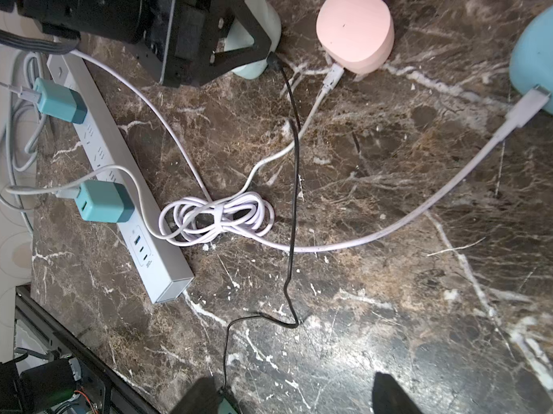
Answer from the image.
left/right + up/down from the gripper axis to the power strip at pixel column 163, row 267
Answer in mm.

Go 142 millimeters to the left and 69 millimeters down.

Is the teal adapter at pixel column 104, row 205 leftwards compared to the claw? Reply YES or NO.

YES

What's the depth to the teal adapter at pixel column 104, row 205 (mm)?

Approximately 286 millimeters.

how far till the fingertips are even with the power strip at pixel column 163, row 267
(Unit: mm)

About 181 millimeters along the axis.

